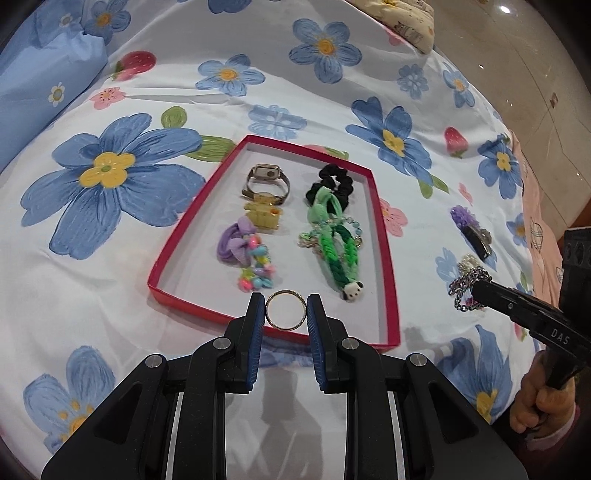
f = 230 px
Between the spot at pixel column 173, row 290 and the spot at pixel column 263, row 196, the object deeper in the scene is the spot at pixel column 263, row 196.
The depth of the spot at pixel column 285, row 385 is 14.7 centimeters.
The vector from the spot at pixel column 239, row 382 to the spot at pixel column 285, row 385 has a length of 10.2 centimeters.
